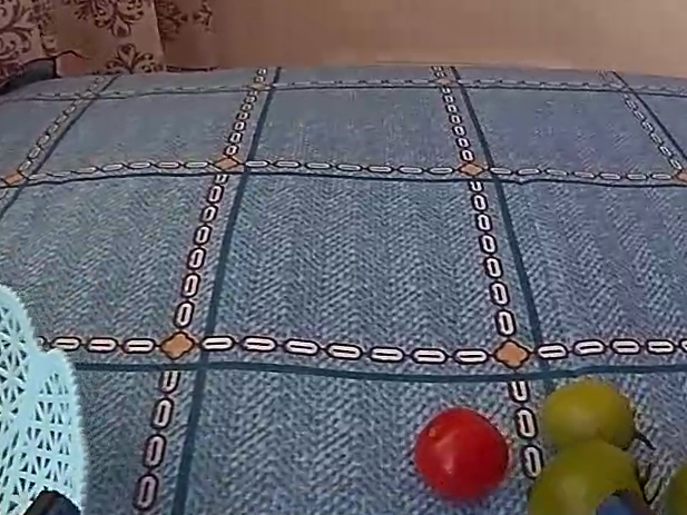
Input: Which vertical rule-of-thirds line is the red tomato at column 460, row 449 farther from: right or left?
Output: Left
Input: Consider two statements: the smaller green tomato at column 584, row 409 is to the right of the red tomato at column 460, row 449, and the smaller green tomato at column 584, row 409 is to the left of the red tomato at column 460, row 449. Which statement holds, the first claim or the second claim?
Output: The first claim
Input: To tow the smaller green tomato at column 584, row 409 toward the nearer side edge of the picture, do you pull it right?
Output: Yes
